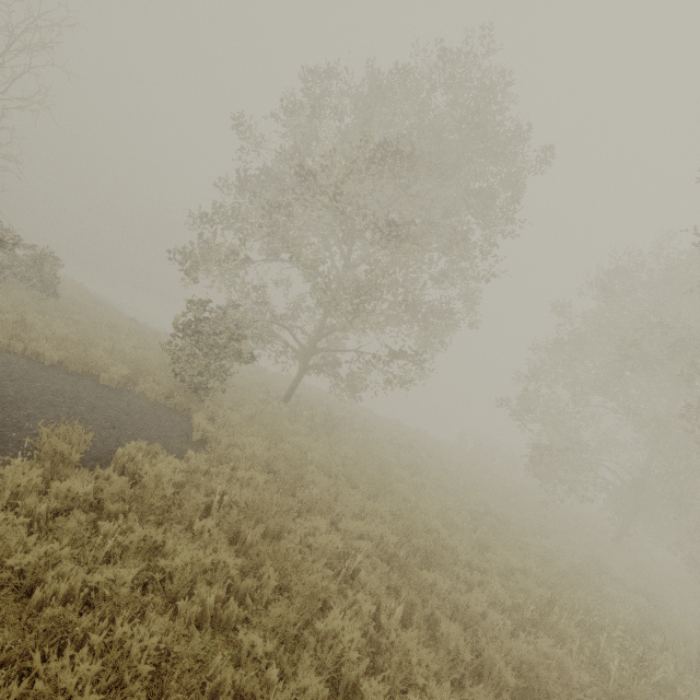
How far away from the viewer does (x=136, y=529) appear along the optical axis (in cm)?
429

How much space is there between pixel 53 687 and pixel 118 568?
1186 mm

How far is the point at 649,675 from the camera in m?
6.10

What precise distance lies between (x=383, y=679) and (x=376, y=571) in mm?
1552

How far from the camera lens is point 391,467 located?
489 inches

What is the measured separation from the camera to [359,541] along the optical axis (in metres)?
6.31

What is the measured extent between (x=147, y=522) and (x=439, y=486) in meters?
10.6

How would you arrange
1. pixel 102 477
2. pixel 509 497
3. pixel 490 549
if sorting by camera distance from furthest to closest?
pixel 509 497 > pixel 490 549 > pixel 102 477

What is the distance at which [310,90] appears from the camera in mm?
12289

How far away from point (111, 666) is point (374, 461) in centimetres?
1148

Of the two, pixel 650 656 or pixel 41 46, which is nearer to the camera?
pixel 650 656

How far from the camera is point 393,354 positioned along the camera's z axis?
45.8 ft

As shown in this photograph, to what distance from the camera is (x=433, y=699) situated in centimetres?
382

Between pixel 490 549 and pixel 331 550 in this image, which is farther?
pixel 490 549

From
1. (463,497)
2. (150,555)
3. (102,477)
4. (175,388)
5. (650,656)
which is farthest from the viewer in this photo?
(463,497)

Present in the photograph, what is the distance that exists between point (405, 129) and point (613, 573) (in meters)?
16.2

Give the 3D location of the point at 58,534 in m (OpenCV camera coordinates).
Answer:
(-3.04, 1.92, 3.65)

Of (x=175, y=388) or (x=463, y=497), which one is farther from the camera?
(x=463, y=497)

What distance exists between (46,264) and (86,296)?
5.74m

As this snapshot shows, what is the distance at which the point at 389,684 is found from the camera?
13.4 feet

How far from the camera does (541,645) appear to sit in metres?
5.22
